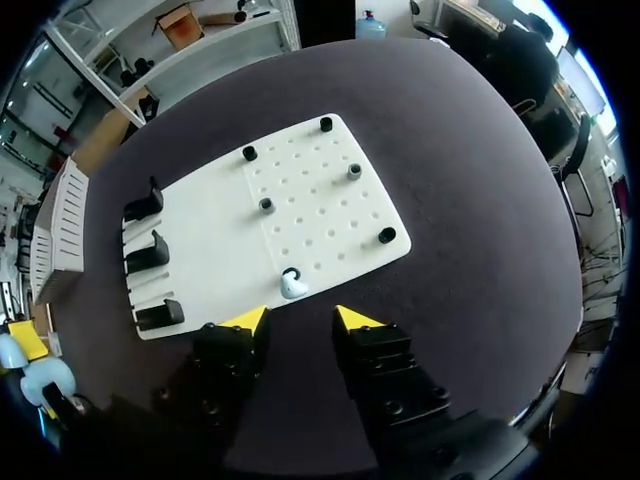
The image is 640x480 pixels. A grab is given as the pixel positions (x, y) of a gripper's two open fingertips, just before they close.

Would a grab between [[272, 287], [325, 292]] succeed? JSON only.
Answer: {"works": true}

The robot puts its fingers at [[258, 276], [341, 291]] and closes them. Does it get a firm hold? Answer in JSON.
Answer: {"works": true}

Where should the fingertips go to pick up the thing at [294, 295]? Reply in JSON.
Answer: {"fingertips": [[273, 286], [325, 288]]}

